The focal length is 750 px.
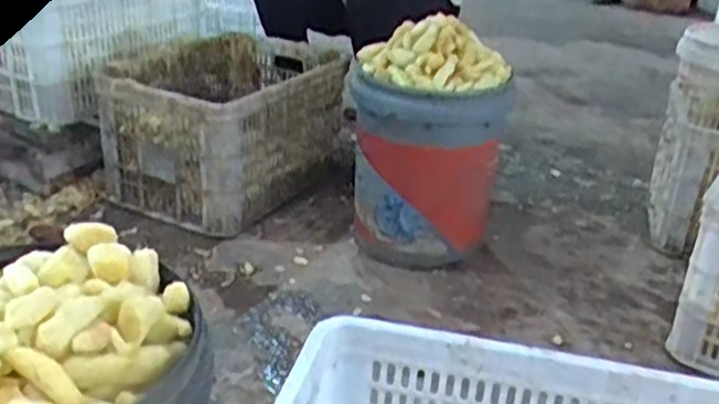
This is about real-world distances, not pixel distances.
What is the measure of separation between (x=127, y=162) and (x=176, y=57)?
0.904 ft

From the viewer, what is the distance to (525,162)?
71.10 inches

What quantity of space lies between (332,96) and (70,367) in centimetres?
117.1

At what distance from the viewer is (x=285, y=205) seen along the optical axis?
1.589 m

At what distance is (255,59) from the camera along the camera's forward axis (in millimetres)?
1799

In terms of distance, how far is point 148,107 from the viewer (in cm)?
142.6

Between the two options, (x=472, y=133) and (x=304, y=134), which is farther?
(x=304, y=134)

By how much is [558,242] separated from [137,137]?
0.859 metres

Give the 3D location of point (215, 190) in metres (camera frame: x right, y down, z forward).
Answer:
(-0.272, -0.022, 1.423)

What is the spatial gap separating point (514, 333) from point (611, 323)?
7.76 inches

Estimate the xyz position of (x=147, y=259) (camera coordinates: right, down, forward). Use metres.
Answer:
(-0.196, 0.053, 0.695)

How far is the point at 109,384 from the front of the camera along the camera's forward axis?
567 mm

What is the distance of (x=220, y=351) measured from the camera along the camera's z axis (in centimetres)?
116.1

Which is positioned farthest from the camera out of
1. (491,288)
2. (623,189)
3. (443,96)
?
(623,189)

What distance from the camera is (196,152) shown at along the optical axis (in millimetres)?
1408

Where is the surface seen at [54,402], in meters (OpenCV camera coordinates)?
(-0.217, 0.142, 0.536)

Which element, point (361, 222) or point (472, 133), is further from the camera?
point (361, 222)

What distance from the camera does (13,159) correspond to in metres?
1.579

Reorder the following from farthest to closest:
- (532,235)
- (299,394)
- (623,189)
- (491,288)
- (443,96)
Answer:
(623,189), (532,235), (491,288), (443,96), (299,394)

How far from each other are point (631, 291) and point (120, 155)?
1.019 m

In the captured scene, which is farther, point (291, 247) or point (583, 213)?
point (583, 213)

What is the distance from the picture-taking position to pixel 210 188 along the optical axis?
4.675 ft

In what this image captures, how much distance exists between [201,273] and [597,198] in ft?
2.929
